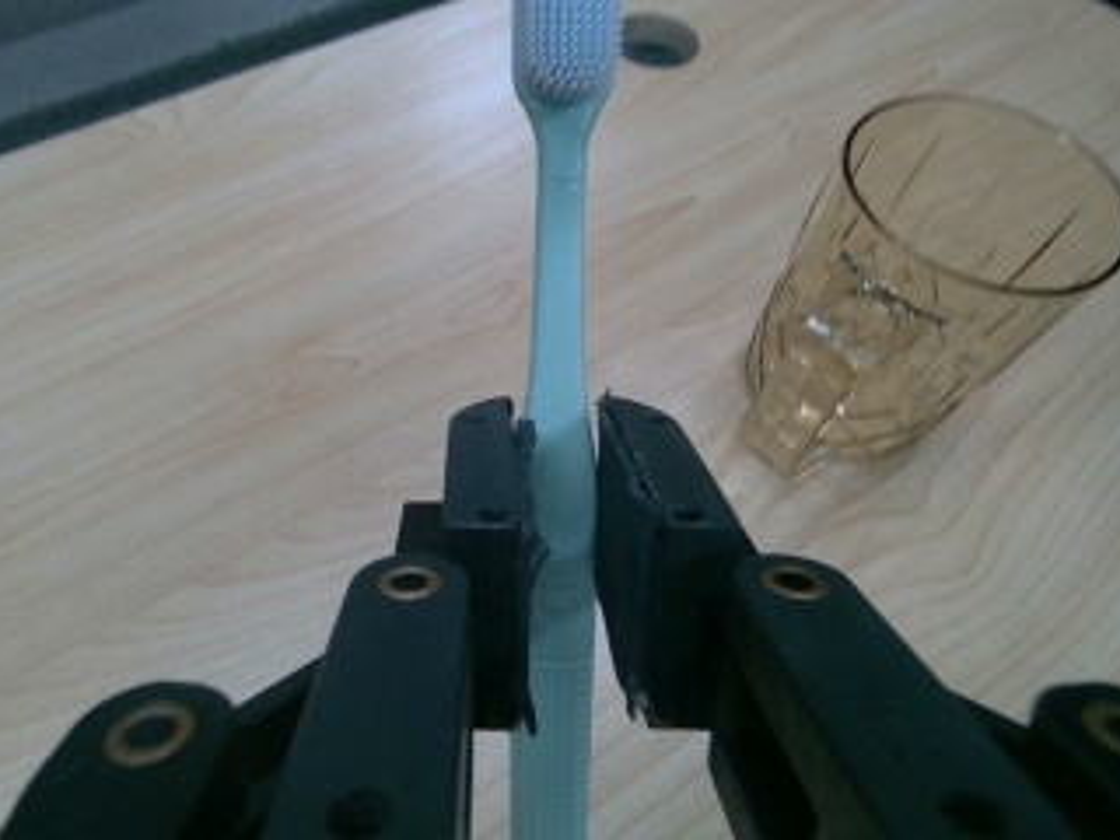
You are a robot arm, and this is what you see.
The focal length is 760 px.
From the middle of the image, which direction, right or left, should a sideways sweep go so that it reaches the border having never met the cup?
left
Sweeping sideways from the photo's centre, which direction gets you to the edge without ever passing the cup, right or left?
left
